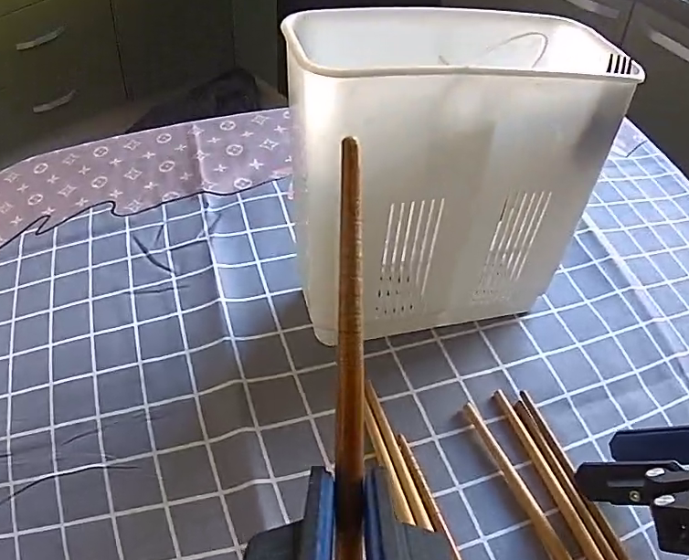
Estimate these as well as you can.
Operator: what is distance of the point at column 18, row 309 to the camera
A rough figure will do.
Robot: about 31 centimeters
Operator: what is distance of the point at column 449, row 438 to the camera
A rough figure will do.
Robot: about 26 centimeters
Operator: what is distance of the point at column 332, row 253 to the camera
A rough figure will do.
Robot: about 24 centimeters
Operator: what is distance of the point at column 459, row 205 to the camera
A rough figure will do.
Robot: about 24 centimeters
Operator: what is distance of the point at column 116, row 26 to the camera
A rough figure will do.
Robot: about 151 centimeters
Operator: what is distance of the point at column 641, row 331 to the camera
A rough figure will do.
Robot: about 31 centimeters
